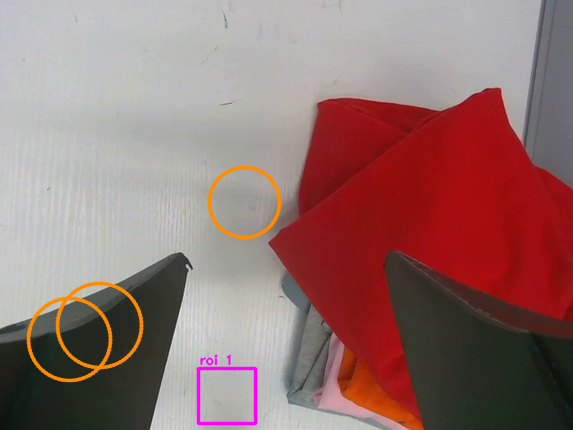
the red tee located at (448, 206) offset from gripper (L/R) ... 10.1 cm right
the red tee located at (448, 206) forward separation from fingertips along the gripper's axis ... 6.3 cm
